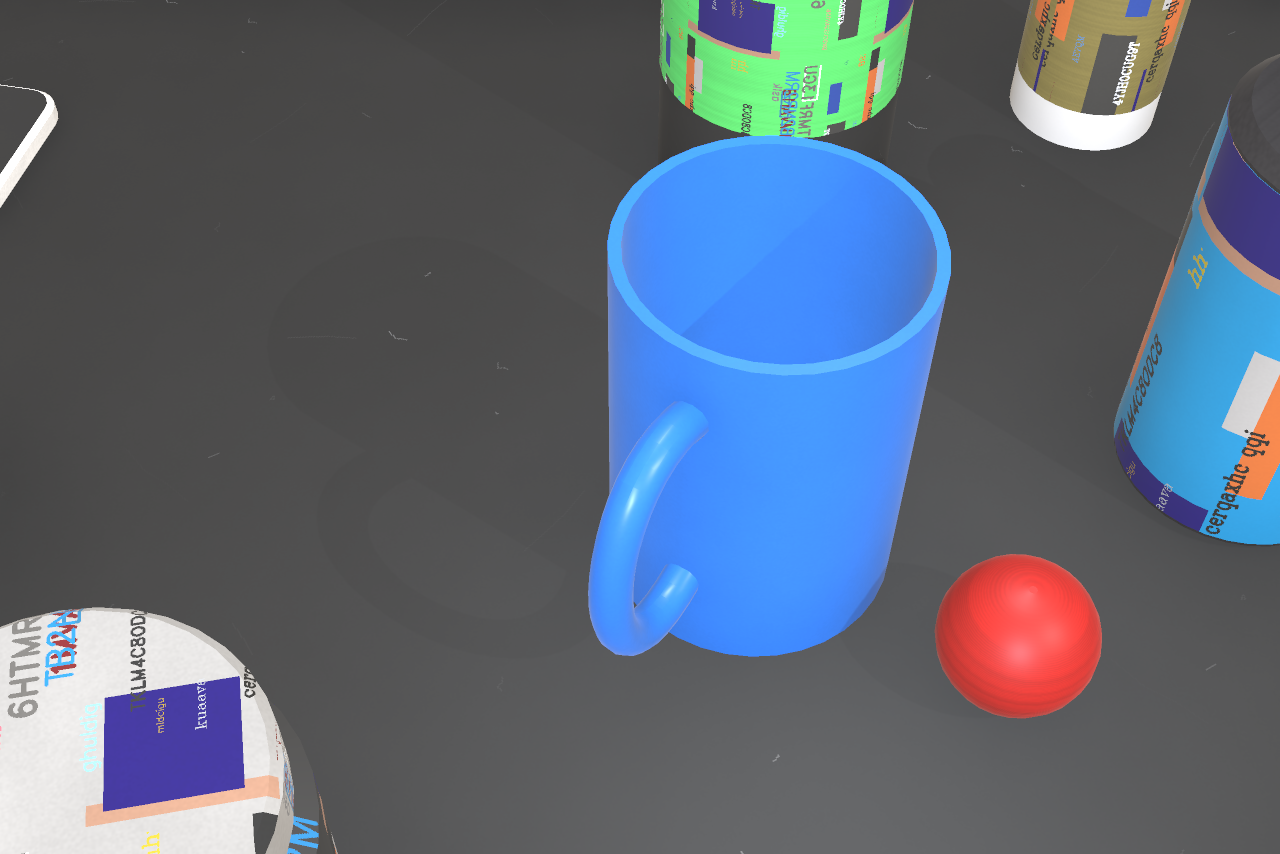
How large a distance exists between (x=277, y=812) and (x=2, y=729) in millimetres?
50

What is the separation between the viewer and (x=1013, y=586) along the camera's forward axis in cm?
38.4

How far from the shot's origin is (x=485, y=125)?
1.806ft

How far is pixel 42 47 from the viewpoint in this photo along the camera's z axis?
576 millimetres

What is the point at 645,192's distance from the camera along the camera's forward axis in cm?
37.1

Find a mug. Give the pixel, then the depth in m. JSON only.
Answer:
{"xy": [758, 435], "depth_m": 0.349}

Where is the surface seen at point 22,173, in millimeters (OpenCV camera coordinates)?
(-201, -83, 530)

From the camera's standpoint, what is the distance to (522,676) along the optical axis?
412 mm

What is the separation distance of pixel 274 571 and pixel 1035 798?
0.203 m

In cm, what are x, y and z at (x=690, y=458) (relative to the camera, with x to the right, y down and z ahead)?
(1.1, 0.7, 36.3)

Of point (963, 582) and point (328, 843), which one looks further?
point (963, 582)

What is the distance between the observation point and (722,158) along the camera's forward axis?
1.251 ft

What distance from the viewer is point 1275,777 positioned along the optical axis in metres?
0.396

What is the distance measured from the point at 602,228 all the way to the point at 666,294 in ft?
0.389

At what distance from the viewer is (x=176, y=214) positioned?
521 mm

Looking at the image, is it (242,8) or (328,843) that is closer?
(328,843)

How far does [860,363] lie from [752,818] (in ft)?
0.394

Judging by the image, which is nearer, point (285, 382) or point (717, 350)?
point (717, 350)
